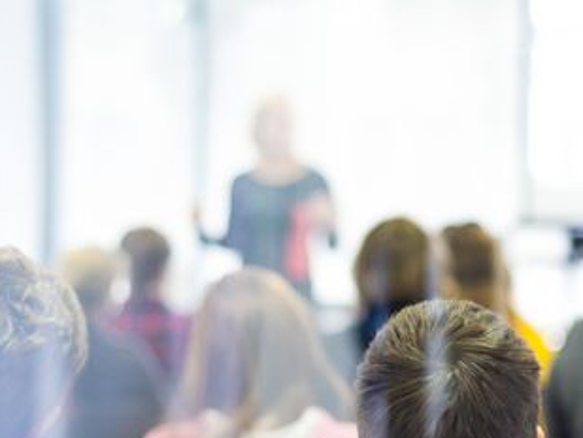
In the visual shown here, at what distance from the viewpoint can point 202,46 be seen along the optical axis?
19.3 feet

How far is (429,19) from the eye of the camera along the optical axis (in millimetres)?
5580

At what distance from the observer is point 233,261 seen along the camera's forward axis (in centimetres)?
398

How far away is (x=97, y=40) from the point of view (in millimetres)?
5909

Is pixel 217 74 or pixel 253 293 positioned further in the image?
pixel 217 74

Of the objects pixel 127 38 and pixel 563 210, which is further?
pixel 127 38

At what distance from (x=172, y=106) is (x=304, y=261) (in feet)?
6.75

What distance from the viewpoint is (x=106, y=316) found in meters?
3.01

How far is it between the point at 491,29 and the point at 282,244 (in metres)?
1.86

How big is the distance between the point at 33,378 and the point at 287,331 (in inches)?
35.4

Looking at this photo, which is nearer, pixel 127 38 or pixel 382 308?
pixel 382 308

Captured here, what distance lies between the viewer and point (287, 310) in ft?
7.66

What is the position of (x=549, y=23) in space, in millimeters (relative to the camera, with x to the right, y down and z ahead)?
(913, -691, 4828)

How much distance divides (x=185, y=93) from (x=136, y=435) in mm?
3077

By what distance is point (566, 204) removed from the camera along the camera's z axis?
5.03m

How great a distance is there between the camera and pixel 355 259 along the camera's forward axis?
2.70m

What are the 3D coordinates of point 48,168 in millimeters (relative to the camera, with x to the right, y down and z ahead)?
(-949, -193, 5461)

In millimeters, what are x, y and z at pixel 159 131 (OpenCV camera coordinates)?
(-552, -367, 5836)

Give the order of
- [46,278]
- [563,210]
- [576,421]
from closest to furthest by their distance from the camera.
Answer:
[46,278], [576,421], [563,210]

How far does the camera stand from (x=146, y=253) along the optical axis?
13.6 feet

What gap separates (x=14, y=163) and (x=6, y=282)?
12.6 ft

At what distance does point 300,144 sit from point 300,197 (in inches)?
57.7

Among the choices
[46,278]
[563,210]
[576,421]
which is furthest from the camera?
[563,210]
